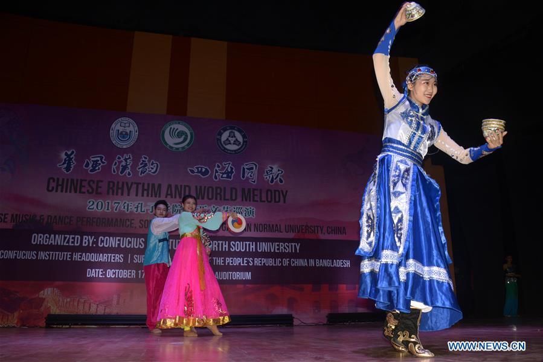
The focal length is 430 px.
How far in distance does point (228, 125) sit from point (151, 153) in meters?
1.11

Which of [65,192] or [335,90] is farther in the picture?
[335,90]

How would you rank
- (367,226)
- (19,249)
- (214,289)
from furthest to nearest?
(19,249), (214,289), (367,226)

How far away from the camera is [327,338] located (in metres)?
3.29

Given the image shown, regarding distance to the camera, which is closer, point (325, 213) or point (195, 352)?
point (195, 352)

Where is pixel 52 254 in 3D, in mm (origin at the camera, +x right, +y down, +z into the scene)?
(-2634, 882, 5168)

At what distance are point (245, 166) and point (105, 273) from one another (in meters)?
2.25

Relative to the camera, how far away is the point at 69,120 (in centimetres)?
563

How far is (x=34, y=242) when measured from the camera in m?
5.15

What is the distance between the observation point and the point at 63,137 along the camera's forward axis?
18.3ft

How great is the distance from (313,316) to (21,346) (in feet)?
12.4

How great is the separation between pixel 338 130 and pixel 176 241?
9.33 ft

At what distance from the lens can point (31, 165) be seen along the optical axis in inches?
213

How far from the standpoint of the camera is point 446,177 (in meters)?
8.77

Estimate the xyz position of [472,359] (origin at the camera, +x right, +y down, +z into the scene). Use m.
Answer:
(0.82, 0.73, 1.76)

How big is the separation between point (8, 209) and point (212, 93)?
2.99m

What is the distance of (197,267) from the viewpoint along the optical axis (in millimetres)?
3834

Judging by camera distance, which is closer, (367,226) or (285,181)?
(367,226)

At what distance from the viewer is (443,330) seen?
4039 millimetres

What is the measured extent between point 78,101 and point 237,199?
2.49 meters

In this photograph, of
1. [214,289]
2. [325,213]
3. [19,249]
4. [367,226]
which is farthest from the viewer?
[325,213]

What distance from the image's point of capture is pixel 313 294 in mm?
5762

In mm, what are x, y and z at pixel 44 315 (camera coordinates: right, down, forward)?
(-2674, 1594, 5078)
